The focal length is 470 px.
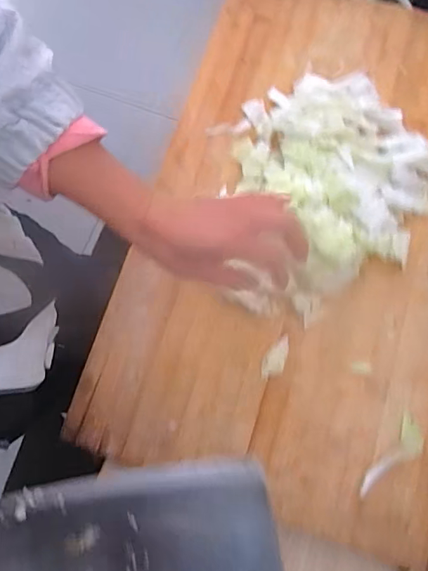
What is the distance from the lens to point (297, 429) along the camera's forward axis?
445 millimetres

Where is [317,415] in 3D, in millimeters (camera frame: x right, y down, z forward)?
(95, 120, 449)

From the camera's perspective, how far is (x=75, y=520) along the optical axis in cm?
28.4

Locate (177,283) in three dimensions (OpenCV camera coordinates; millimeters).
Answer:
(-37, -3, 461)

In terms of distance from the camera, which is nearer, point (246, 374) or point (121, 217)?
point (121, 217)

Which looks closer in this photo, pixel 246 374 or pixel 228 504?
pixel 228 504

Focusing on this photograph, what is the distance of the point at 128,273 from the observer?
0.462m

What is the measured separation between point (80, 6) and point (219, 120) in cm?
164.2

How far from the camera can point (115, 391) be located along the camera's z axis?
45.1cm

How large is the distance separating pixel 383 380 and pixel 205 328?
17.5 cm

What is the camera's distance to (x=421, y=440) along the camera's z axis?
44.8 cm

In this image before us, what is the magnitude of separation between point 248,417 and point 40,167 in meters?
0.284

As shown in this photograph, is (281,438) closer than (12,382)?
No

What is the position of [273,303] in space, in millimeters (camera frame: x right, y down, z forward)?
(56, 16, 457)

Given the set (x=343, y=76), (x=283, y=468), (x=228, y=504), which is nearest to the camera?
(x=228, y=504)

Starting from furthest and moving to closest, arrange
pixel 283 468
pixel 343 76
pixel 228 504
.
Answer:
pixel 343 76 > pixel 283 468 > pixel 228 504

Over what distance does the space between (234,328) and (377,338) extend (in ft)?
0.454

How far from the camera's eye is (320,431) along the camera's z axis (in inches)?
17.50

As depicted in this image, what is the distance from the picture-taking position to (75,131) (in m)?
0.297

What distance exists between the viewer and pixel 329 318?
464 millimetres

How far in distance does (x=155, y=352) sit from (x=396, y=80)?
394 mm

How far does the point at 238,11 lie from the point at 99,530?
53.4cm

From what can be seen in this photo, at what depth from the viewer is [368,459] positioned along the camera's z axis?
17.08 inches
